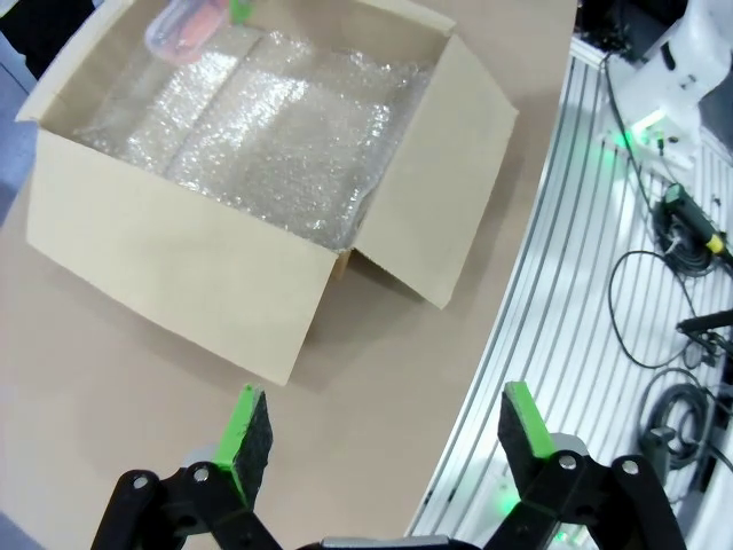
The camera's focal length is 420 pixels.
**Compute the depth of the box at column 172, row 275 in camera coordinates. A rough figure will do.**
approx. 331mm

**is pixel column 529, row 60 closer than 200mm to the camera
(Y/N)**
N

**Check whether the wrap at column 263, row 127 lies at a greater depth than the case at column 183, row 29. (Y/N)**
Y

**Is pixel column 277, row 277 at less than 200mm from the camera? (Y/N)**
N

